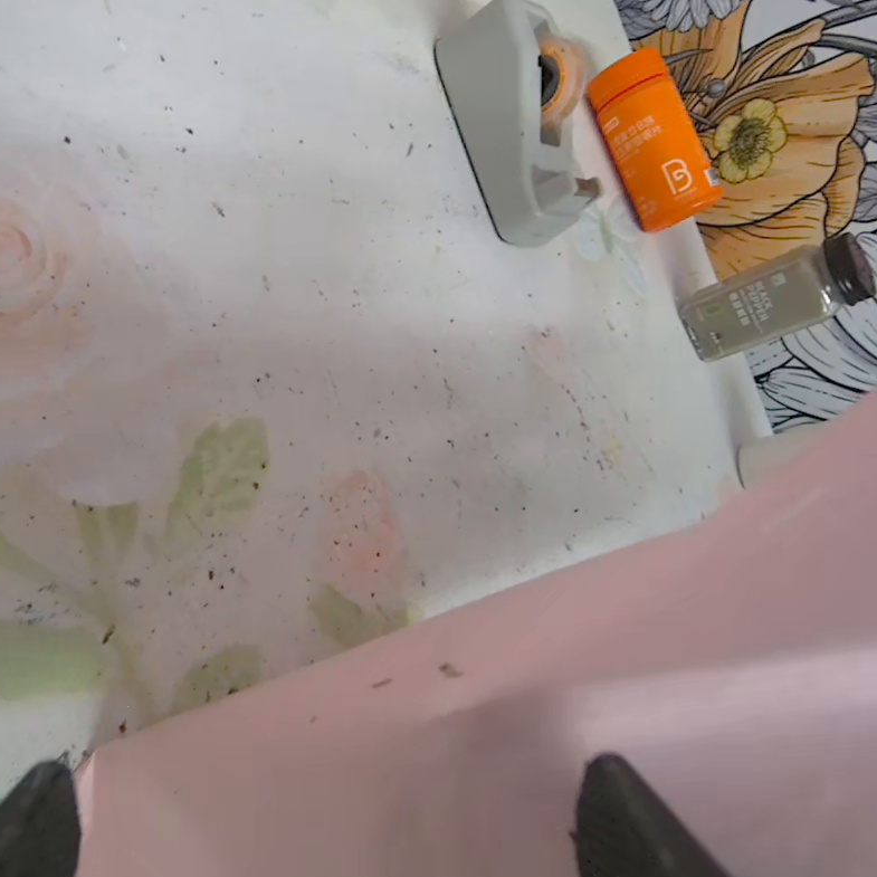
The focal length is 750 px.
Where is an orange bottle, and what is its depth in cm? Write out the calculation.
Position in the image: (639, 106)
Opposite edges: (620, 61), (686, 219)
Apparent size = √((686 − 620)² + (219 − 61)²) = 171 px
True size ≈ 11.0 cm
Distance from the camera = focal length × true size / apparent size = 750 × 11.0 / 171 = 48.2 cm
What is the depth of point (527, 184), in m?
0.40
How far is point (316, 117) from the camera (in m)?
0.34
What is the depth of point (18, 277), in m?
0.23
